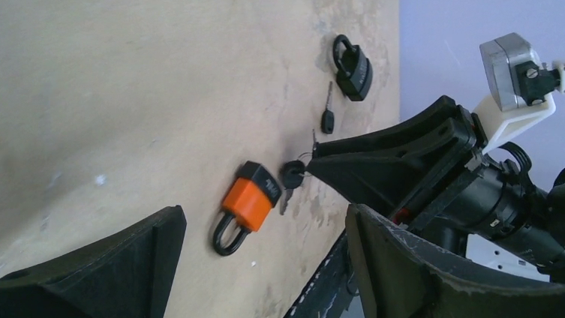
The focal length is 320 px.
Query: Sorting items by how far they are from the camera, farthest first, does the orange padlock located at (250, 201) come after the black padlock located at (354, 75)?
1. yes
2. no
Result: 1
Query: Pulled directly away from the camera, would the orange padlock located at (250, 201) lead the way ahead of the key located at (328, 115)?
1. yes
2. no
Result: 2
Query: If the photo were rotated 180 degrees, which side of the orange padlock located at (250, 201) would the black padlock located at (354, 75) be on, left or right?
1. left
2. right
Result: 1
Query: True or false: from the camera, it is false that the orange padlock located at (250, 201) is left of the black padlock located at (354, 75)?
1. true
2. false
Result: 2
